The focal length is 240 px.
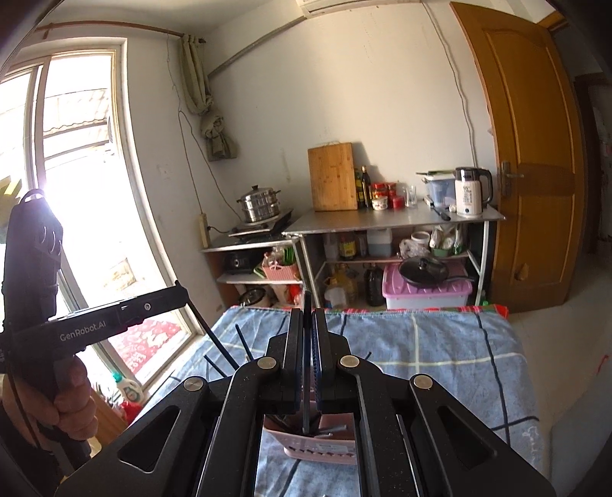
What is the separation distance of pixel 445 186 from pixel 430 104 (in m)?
0.565

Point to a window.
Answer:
(77, 191)

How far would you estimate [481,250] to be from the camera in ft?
3.395

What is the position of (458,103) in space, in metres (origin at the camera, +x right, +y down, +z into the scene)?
(0.979, -0.972, 1.015)

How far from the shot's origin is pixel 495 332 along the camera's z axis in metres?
0.364

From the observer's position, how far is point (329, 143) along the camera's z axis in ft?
4.757

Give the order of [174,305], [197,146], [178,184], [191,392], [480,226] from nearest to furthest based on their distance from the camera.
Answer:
[191,392] < [174,305] < [480,226] < [178,184] < [197,146]

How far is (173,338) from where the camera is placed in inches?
61.19

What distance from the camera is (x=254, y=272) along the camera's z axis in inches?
63.20

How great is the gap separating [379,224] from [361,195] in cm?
39.9

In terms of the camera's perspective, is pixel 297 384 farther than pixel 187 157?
No

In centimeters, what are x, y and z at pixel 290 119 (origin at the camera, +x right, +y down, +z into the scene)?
(-10.2, -96.2, 145.5)

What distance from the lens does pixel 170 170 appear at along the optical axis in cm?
128.0

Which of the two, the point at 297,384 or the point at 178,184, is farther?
the point at 178,184

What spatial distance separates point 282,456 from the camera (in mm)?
272

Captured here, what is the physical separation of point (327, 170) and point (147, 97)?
134.6 cm

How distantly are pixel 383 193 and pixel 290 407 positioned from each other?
4.888 ft

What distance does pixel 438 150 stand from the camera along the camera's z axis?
1.210 metres
